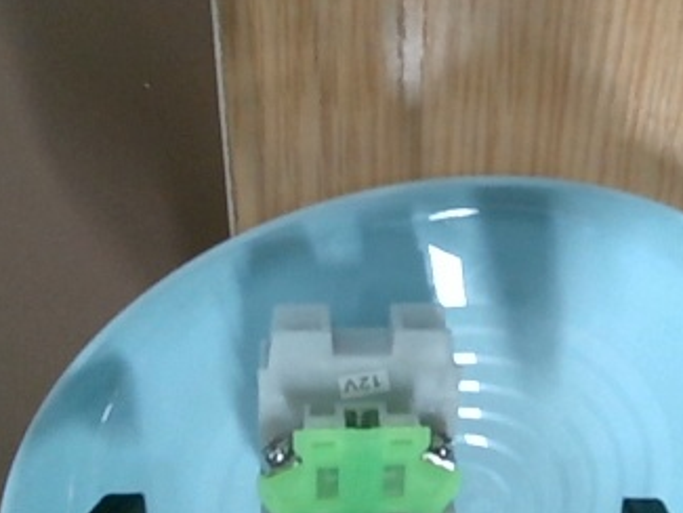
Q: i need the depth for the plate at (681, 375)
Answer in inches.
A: 6.8
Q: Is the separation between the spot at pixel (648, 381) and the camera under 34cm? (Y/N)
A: Y.
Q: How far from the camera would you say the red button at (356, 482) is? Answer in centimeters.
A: 14.9
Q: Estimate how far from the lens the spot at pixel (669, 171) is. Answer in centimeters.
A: 16.0
